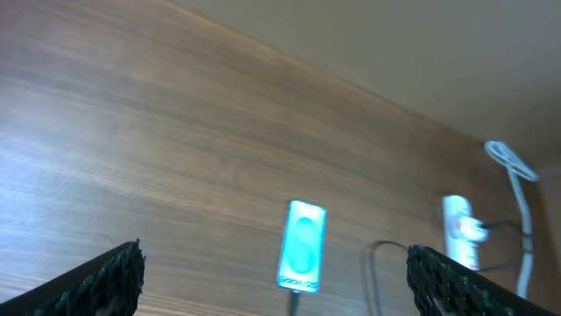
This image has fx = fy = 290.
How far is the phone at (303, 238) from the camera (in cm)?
47.9
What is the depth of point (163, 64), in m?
0.51
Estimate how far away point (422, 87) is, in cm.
67.0
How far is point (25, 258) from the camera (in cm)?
34.3
